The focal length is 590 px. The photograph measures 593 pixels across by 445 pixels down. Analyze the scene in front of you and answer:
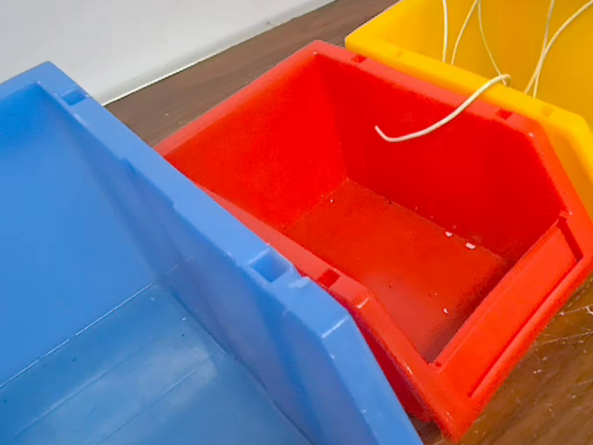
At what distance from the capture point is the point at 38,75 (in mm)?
299

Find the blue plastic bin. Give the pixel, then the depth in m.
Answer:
(63, 406), 0.315 m

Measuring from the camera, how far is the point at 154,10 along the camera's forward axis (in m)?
0.554

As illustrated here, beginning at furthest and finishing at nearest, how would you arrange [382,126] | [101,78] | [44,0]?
[101,78] > [44,0] > [382,126]

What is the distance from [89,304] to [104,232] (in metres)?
0.039

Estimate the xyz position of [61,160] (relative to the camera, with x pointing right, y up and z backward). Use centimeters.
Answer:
(-10.1, 2.2, -31.2)

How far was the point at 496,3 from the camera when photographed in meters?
0.385

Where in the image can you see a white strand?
(444, 120)

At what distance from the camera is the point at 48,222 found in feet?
1.051

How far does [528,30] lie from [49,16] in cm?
35.2

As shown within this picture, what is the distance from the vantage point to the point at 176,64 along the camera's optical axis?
582 millimetres

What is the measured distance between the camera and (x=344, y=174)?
1.256ft

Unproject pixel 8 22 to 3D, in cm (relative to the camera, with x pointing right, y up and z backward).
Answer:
(-19.2, 12.5, -51.6)

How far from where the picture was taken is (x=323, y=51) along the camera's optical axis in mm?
339

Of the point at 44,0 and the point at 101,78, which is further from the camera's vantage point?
the point at 101,78

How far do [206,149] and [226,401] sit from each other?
115mm

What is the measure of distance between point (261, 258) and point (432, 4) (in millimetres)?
241

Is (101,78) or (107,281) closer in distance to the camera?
(107,281)

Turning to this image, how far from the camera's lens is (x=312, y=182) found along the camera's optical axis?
368mm
